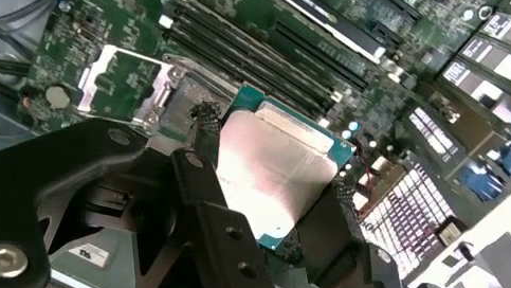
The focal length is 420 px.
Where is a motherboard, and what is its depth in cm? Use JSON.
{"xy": [335, 29], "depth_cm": 25.6}
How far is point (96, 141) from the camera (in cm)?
10.0
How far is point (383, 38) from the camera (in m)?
0.322
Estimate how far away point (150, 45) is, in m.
0.336
